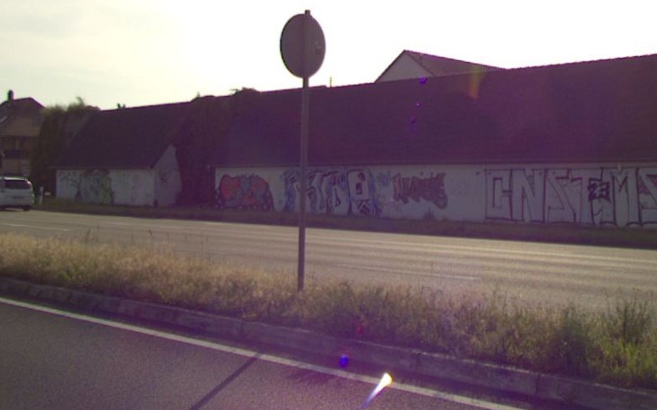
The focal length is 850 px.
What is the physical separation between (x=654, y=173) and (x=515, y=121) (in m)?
6.92

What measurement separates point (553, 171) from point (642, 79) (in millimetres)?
4796

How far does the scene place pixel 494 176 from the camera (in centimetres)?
3381

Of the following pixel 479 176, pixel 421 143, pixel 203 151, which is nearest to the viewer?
pixel 479 176

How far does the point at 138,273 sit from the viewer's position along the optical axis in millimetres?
9473

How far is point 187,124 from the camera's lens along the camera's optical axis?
52481 millimetres

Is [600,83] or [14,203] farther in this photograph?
[14,203]

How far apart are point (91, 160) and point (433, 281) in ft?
158

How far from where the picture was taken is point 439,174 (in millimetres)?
35724

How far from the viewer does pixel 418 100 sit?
129 ft

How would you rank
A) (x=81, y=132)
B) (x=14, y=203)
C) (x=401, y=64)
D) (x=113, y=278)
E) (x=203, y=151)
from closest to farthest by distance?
(x=113, y=278)
(x=14, y=203)
(x=203, y=151)
(x=401, y=64)
(x=81, y=132)

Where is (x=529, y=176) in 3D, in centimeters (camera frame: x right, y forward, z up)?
(788, 3265, 108)

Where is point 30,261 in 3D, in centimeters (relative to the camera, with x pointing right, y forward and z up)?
(-373, 1106, -68)

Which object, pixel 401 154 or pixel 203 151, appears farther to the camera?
pixel 203 151

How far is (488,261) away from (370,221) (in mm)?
17213

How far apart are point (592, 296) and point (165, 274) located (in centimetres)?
508

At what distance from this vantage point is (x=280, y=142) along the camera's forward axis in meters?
44.1

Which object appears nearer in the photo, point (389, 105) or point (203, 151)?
point (389, 105)

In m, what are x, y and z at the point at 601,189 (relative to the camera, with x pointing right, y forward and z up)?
(10.01, 30.40, 0.53)

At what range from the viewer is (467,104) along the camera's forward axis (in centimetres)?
3686

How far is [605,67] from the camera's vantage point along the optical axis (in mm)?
33077

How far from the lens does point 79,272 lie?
1022cm

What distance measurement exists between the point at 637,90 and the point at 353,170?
13623 millimetres
